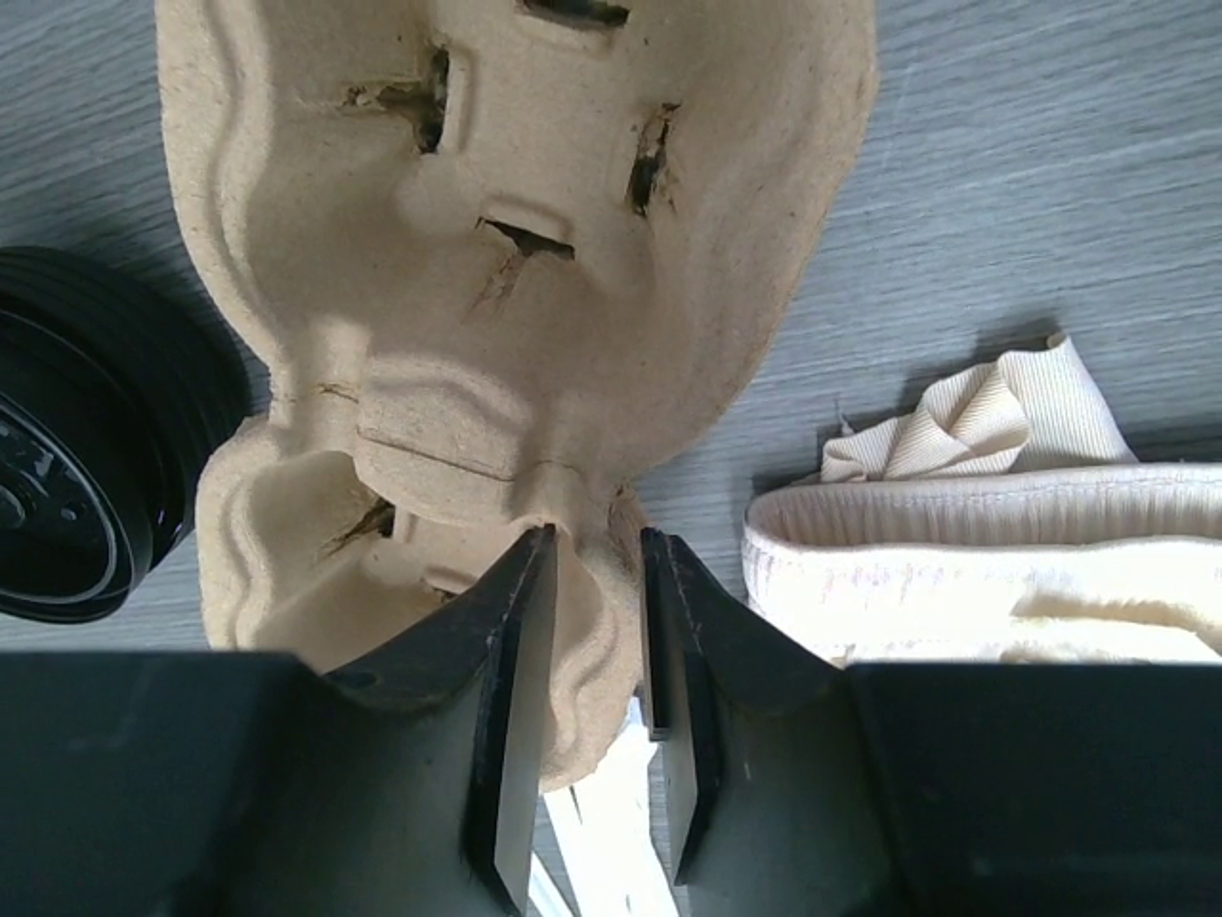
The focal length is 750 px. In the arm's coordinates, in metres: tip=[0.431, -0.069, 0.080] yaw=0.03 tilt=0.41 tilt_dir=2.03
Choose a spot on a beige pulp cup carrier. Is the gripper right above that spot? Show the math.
Beige pulp cup carrier: at (506, 234)
Spot straight below the gripper: (599, 548)
Gap right in the image ≈ -0.027 m
Gap up in the image ≈ 0.053 m
Image right, in the arm's axes = (cos(yaw), sin(yaw)) = (cos(0.03), sin(0.03)) = (1.000, 0.030)
Image up, in the arm's axes = (-sin(yaw), cos(yaw)) = (-0.030, 1.000)
Move = gap right * image right + gap up * image up = -0.027 * (1.000, 0.030) + 0.053 * (-0.030, 1.000) = (-0.029, 0.052) m
Goal = tip + move = (0.431, -0.069) + (-0.029, 0.052) = (0.402, -0.017) m
Distance to move = sqrt((-0.029)^2 + 0.052^2) = 0.060 m
Lined up (within 0.02 m)? 0.060 >= 0.02, so no
